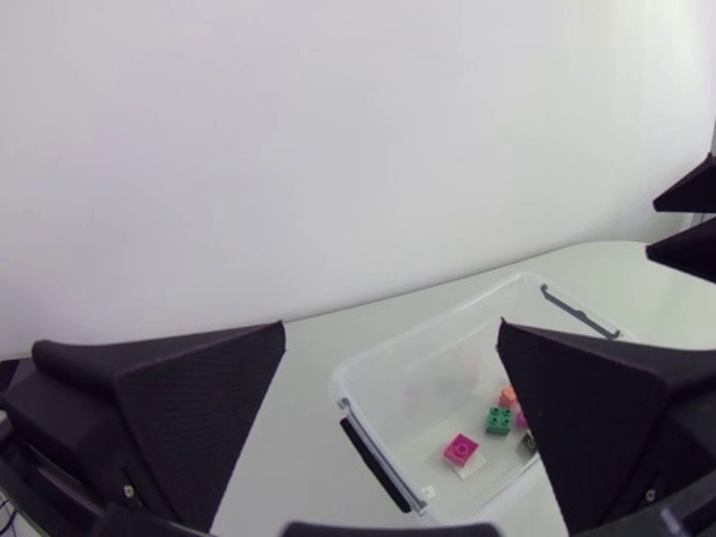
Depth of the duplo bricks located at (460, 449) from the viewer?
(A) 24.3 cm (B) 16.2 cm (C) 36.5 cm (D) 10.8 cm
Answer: (C)
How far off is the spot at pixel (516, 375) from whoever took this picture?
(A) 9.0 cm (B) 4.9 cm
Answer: (A)
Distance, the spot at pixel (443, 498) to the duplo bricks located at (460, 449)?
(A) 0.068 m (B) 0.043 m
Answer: (A)
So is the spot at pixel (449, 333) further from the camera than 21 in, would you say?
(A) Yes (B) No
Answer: (B)
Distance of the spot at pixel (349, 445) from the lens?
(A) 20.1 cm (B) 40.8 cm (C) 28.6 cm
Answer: (B)
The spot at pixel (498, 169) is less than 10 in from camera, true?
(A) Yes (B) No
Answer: (B)
